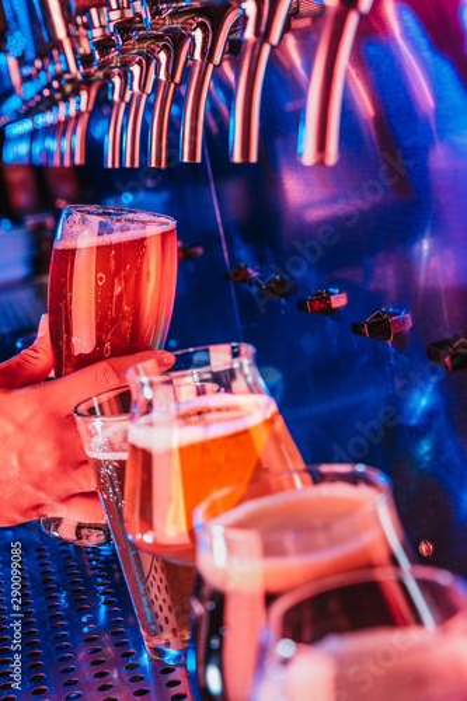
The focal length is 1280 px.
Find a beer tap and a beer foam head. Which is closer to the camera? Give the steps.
Beer tap: at (110, 79), depth ~ 92.3 cm
Beer foam head: at (299, 508), depth ~ 50.0 cm
Comparison: 50.0 < 92.3
Closer: beer foam head
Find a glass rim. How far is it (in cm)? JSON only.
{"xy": [279, 532], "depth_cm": 45.1}
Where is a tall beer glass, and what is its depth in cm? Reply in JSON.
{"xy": [108, 300], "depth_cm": 75.5}
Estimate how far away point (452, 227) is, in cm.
71.0
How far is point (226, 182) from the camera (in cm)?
109.1
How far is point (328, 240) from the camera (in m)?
0.88
